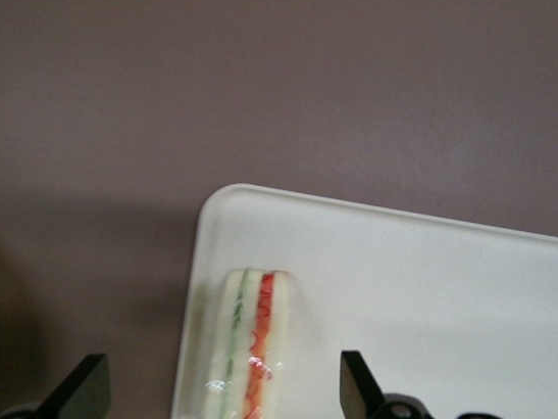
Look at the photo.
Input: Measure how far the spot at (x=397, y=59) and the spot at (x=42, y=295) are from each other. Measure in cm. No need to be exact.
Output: 36 centimetres.
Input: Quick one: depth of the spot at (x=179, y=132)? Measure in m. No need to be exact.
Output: 0.33 metres.
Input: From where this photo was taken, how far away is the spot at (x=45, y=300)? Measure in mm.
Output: 336 millimetres.
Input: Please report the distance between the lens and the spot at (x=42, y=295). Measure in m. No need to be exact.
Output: 0.34 metres.
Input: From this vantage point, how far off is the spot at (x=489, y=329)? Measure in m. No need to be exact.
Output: 0.33 metres.
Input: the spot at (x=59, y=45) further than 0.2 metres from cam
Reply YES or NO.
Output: YES.
